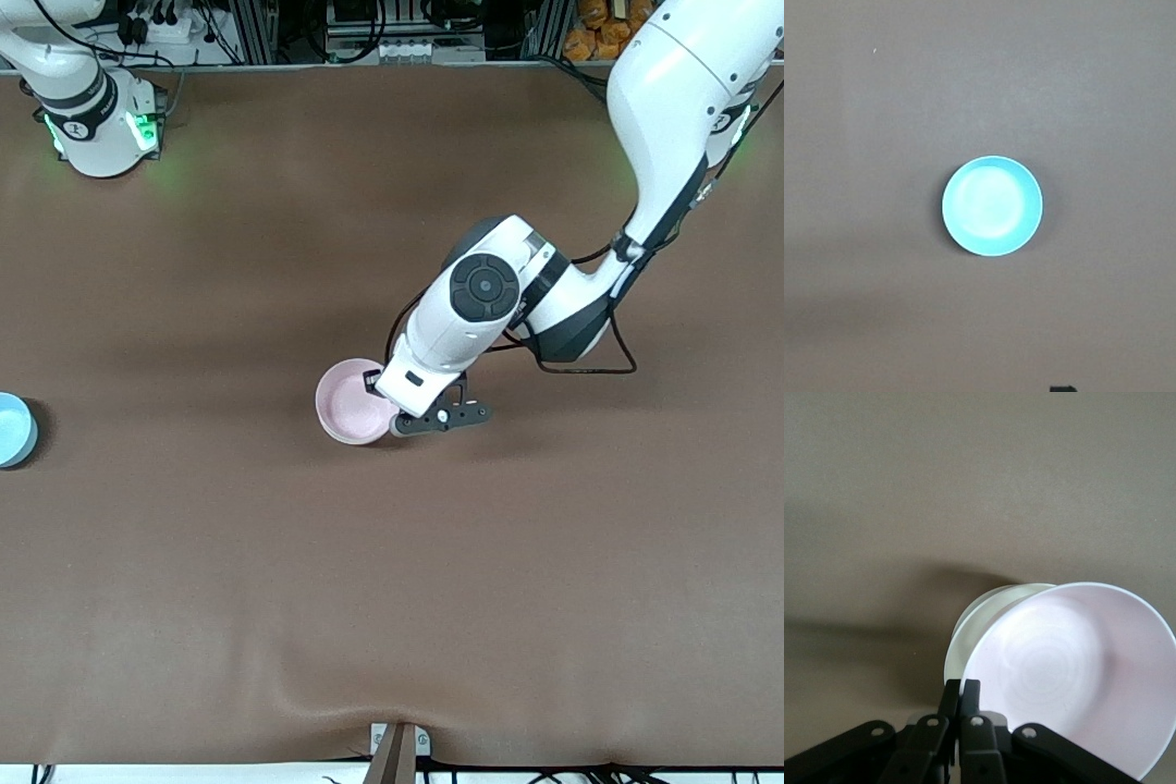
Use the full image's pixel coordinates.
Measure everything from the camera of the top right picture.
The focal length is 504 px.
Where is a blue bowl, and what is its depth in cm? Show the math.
Pixel: (992, 205)
Edges: (941, 206), (1043, 206)
Size in pixels = 1043 - 941 = 102 px
Real size ≈ 12.4 cm
Depth = focal length · real size / size in pixels = 504 · 12.4 / 102 = 61.3 cm
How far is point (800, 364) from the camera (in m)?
0.661
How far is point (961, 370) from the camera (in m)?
0.665
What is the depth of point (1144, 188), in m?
0.638
